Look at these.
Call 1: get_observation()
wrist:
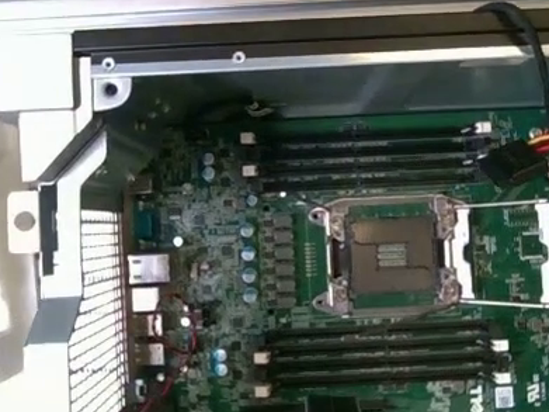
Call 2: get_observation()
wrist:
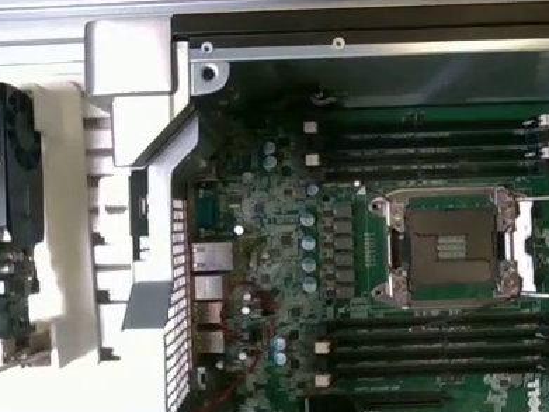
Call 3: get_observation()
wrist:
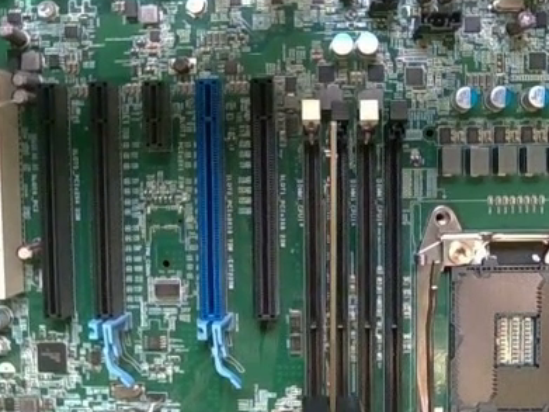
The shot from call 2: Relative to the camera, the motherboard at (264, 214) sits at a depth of 14.2 in.
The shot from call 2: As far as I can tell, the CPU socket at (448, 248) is 13.9 in from the camera.
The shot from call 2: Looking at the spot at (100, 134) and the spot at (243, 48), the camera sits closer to the spot at (243, 48).
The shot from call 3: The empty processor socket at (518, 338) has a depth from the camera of 8.2 in.
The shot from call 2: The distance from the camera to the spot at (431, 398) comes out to 13.8 in.
